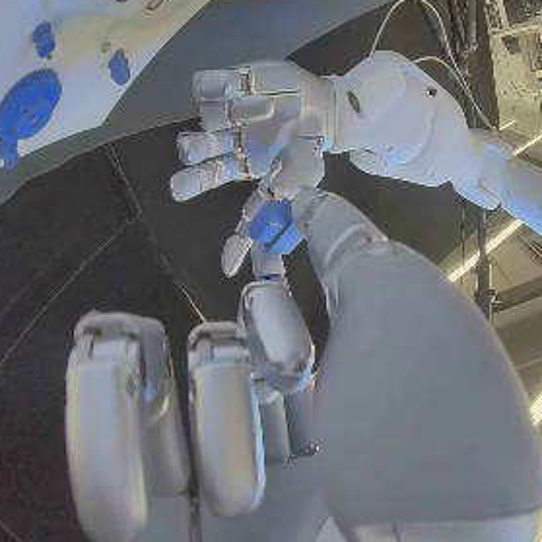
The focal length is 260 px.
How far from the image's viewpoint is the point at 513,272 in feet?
7.298

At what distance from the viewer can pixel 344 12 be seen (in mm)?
421

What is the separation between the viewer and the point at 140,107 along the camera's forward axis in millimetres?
368

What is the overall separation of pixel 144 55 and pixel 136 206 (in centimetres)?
70.2

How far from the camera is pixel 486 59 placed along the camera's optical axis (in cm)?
94.3

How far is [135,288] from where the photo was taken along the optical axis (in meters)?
0.826

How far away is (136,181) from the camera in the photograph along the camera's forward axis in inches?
33.71

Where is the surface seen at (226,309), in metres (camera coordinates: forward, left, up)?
(1.017, 0.174, -0.118)

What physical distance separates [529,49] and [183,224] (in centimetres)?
343.3

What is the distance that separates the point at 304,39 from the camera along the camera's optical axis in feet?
1.641

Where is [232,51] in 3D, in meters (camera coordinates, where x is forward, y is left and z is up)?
(0.386, 0.077, 0.288)

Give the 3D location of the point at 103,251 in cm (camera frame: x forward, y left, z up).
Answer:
(75.7, 52.8, 5.6)

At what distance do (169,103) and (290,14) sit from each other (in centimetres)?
23.7

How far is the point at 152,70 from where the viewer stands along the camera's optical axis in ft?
0.966

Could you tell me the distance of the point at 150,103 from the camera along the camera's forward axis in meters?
0.379
